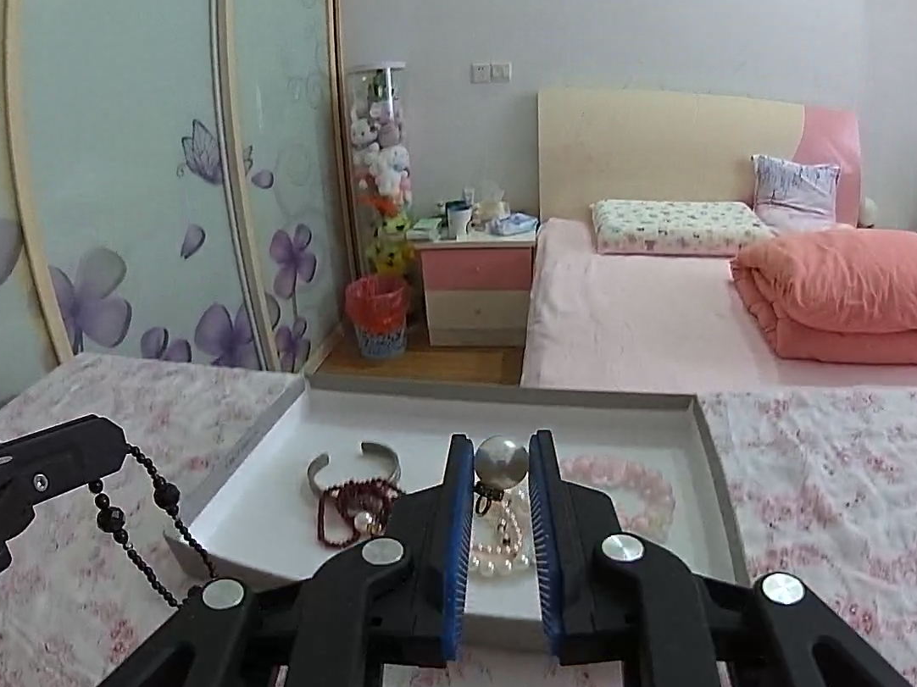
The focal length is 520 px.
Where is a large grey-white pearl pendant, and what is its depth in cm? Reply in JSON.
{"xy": [500, 462], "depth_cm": 12.0}
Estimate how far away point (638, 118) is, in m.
1.998
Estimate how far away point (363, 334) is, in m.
2.041
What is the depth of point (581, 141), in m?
2.054
